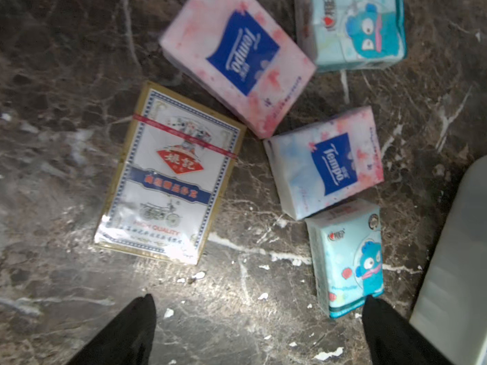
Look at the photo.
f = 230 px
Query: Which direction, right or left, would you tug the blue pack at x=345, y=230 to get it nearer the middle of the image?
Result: Left.
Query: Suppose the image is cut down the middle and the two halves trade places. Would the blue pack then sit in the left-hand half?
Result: Yes.
